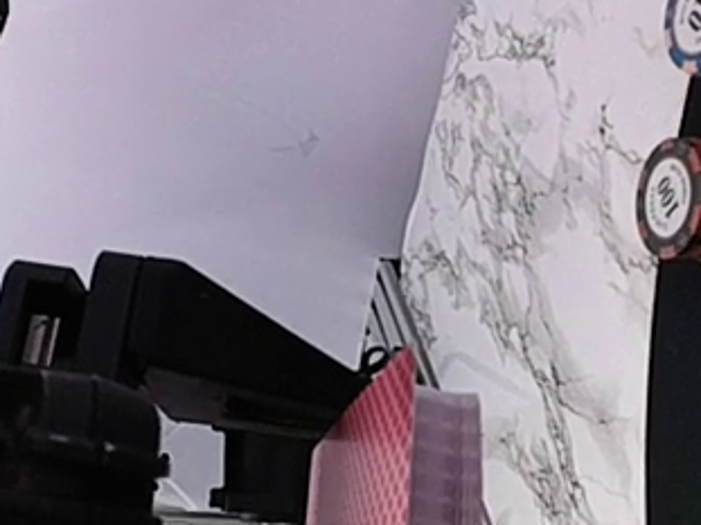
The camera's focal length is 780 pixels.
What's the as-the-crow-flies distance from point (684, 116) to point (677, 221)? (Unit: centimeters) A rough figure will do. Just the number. 5
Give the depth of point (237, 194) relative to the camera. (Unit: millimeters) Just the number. 661
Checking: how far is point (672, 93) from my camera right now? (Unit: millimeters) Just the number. 269
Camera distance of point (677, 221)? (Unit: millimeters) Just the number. 230
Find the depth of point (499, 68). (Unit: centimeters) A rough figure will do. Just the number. 45
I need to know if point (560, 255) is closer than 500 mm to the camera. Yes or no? Yes
